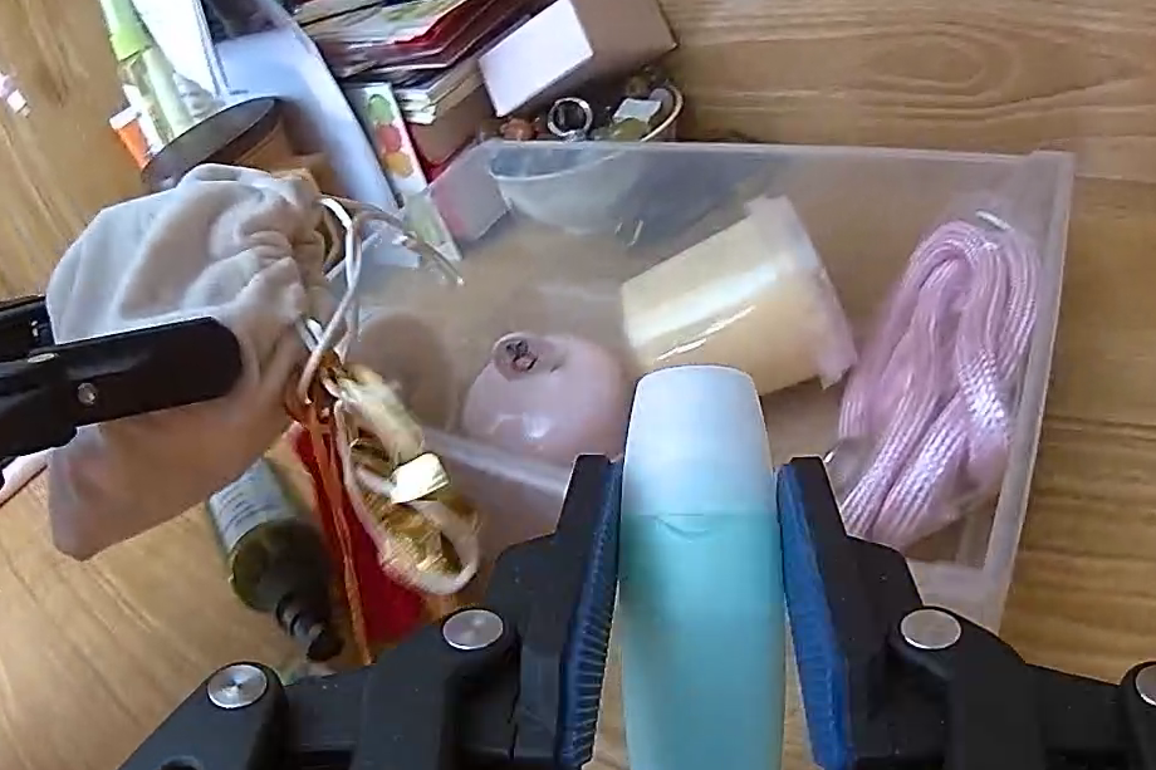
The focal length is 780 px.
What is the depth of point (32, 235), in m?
0.377
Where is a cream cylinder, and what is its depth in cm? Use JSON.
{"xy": [731, 300], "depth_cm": 24.3}
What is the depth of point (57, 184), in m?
0.391
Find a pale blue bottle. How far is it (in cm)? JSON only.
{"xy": [701, 577], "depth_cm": 10.2}
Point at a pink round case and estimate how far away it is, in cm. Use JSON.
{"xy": [539, 385], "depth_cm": 24.7}
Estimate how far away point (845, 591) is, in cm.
8.5
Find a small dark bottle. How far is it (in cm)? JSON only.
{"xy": [270, 539], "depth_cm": 22.6}
